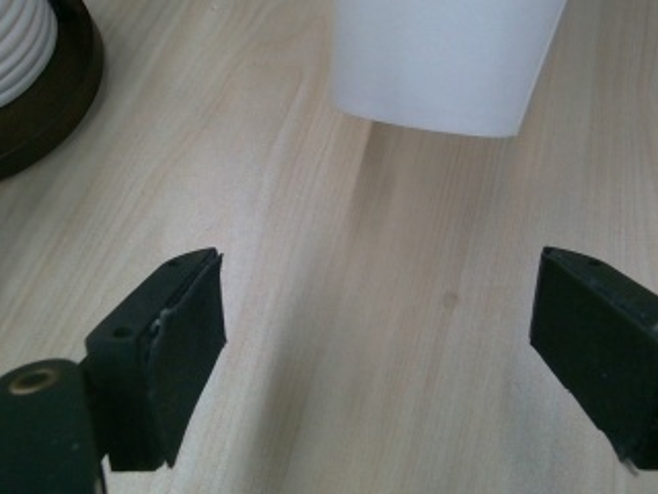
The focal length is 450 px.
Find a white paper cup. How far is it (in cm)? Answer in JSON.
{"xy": [439, 58], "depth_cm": 9.7}
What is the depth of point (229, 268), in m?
0.157
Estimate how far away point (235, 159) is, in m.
0.172
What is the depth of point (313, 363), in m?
0.148
